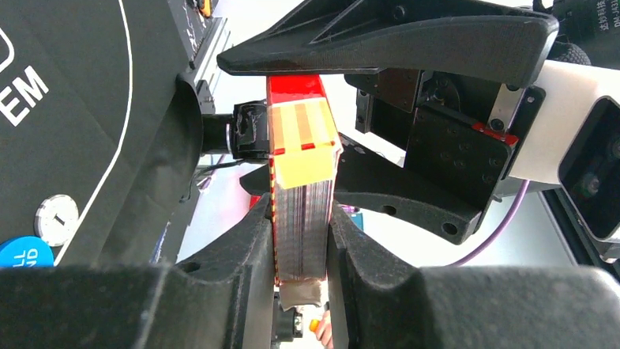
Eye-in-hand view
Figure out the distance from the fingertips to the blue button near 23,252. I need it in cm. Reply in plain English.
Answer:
Distance from the fingertips to the blue button near 23,252: 21.1 cm.
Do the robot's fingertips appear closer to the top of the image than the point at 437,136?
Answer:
No.
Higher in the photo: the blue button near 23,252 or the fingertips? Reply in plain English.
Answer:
The fingertips are higher in the photo.
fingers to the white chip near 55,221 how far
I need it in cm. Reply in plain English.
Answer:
Distance from the fingertips to the white chip near 55,221: 22.3 cm.
